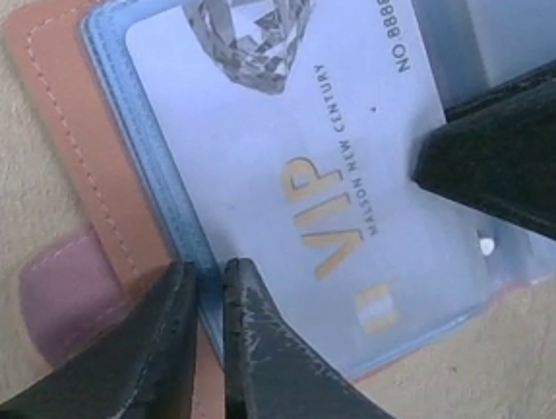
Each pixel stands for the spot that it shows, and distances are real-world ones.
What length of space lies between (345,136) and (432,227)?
0.031 m

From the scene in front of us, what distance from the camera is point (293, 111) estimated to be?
14.4 centimetres

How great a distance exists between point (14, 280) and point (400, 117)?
82 millimetres

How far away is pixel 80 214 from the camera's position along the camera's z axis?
0.146 metres

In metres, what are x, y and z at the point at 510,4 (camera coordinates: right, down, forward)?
(0.051, -0.045, 0.163)

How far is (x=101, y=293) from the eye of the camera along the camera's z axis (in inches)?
5.96

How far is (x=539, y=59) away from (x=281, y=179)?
0.067 metres

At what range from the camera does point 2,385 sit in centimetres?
14.9

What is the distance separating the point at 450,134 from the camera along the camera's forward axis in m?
0.148

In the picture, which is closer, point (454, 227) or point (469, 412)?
point (454, 227)

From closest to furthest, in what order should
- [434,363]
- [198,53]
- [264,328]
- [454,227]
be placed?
[264,328] → [198,53] → [454,227] → [434,363]

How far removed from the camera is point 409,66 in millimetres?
148

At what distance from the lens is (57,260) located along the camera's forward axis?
0.147 m

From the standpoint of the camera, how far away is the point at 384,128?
15.2 centimetres

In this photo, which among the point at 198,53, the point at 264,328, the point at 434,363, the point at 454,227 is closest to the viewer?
the point at 264,328

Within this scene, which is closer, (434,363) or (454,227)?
(454,227)

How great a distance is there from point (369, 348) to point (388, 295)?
0.042 feet

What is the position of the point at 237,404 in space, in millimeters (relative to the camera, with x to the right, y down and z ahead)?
(-4, 20, 81)

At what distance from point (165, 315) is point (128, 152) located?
1.75 inches

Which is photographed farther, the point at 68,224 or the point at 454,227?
the point at 454,227

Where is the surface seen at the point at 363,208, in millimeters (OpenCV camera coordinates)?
(17, 0, 155)

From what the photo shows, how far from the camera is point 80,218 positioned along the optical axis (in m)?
0.146

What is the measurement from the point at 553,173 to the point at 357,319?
0.051 metres
